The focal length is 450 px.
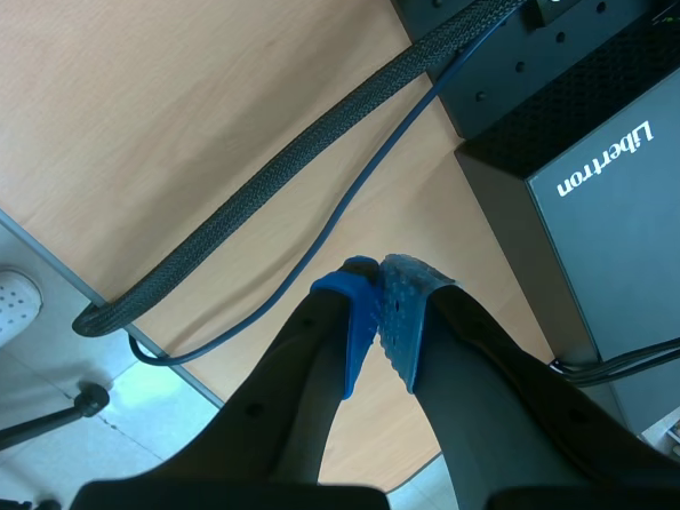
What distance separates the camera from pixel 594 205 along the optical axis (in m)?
0.239

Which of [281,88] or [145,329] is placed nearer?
[281,88]

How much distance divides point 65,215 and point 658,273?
34.9 centimetres

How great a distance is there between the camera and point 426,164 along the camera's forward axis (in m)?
0.289

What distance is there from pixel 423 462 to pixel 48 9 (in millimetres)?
417

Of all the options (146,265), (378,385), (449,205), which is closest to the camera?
(146,265)

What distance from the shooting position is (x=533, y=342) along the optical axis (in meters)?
0.378

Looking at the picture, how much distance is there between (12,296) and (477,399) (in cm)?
101.8

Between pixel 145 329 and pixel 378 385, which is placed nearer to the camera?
pixel 145 329

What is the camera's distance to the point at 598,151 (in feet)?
0.743

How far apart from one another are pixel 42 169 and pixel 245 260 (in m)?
0.118

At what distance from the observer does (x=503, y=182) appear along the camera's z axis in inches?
9.77

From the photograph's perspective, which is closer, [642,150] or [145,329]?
[642,150]

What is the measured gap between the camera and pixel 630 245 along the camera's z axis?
0.844ft

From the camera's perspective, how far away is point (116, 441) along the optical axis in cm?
110.8

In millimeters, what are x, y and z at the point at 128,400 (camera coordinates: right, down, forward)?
(-508, 351, 1070)

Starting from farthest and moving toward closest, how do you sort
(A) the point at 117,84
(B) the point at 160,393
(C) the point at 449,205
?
(B) the point at 160,393 → (C) the point at 449,205 → (A) the point at 117,84

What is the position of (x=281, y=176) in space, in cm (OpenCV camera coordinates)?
(-3.2, -4.2, 24.4)

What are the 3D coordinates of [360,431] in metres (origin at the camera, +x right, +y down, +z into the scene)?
(0.017, 0.145, 0.366)

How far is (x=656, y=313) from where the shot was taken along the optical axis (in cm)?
28.7

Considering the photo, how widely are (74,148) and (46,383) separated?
989 millimetres

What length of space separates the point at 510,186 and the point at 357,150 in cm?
9.1

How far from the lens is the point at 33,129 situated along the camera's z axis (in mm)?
226
